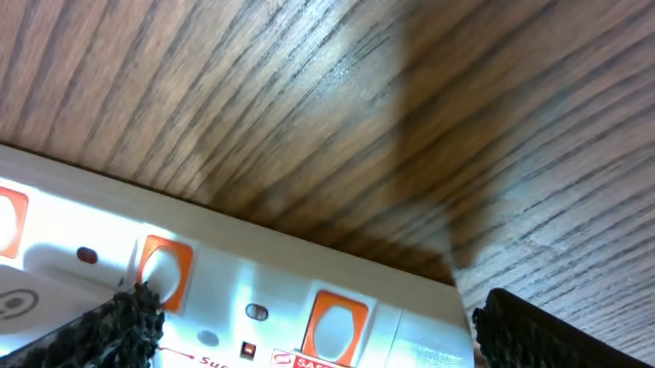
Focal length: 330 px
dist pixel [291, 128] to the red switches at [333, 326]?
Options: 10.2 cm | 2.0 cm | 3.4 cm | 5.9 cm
5.9 cm
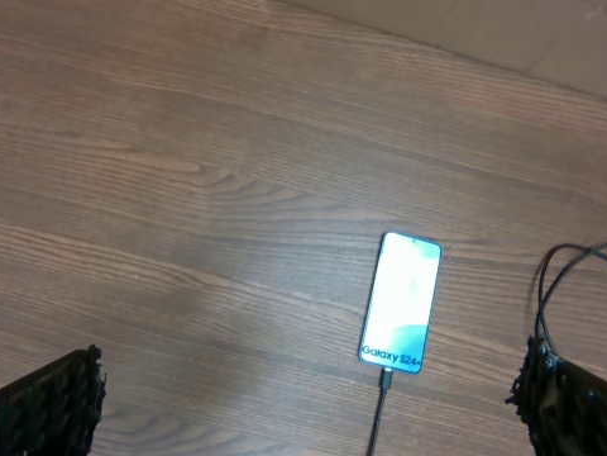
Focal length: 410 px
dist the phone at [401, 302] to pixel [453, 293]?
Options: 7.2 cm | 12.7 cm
7.2 cm
